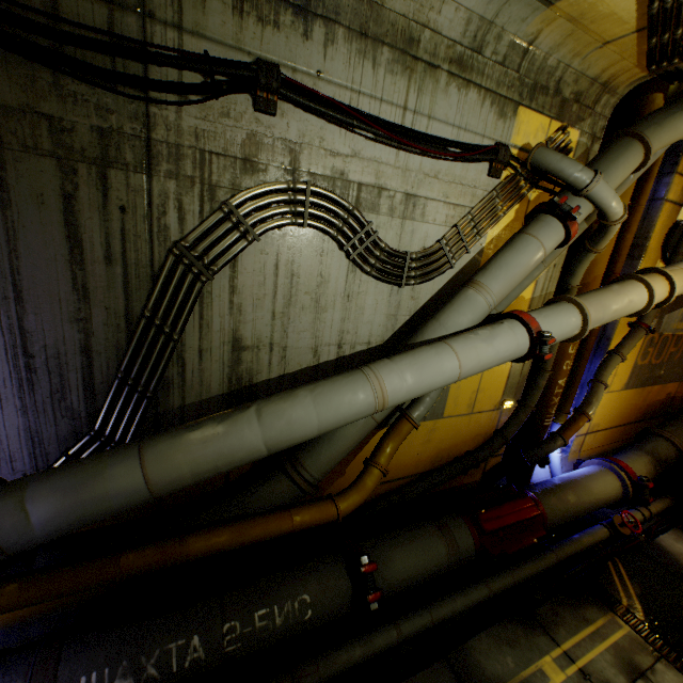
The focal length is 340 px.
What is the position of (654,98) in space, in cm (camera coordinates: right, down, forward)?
(458, -355, 499)

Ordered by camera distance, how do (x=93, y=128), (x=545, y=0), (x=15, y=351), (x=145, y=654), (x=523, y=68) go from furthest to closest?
(x=523, y=68) → (x=545, y=0) → (x=145, y=654) → (x=15, y=351) → (x=93, y=128)

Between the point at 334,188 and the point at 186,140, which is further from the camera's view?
the point at 334,188

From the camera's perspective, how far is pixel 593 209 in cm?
455

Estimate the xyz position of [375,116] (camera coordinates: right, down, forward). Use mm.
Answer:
(344, -2301, 3498)

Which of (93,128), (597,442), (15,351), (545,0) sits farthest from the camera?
(597,442)

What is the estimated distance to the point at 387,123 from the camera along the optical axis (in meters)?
3.58

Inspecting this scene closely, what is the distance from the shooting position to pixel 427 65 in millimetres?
3658

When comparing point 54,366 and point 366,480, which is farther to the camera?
point 366,480

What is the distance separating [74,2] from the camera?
7.98ft

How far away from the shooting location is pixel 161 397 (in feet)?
11.8

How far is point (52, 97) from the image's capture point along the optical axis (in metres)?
2.54

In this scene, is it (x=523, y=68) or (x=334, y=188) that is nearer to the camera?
(x=334, y=188)

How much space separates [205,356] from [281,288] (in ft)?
3.58

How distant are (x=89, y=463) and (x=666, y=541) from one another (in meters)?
9.21

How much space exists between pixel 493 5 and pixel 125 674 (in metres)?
7.39

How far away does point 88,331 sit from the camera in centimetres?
311

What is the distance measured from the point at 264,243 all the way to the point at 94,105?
164 centimetres

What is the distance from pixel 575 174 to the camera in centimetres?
414

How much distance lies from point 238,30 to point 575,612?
26.0 ft

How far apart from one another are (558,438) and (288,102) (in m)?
6.73

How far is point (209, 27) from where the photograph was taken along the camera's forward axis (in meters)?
2.79

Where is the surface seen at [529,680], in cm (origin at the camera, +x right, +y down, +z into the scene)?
(219, 393, 396)
